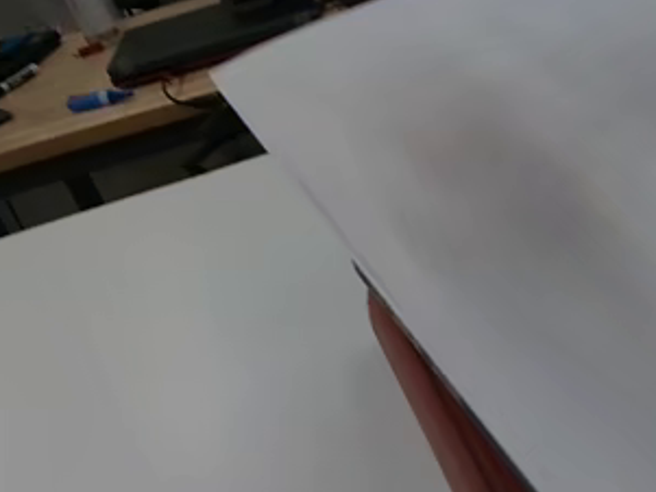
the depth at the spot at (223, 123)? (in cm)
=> 105.4 cm
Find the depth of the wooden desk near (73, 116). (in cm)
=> 108.2 cm
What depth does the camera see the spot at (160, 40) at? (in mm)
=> 1167 mm
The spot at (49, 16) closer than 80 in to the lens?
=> Yes
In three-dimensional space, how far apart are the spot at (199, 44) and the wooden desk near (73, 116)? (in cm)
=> 23.5 cm
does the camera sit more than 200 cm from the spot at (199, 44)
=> No
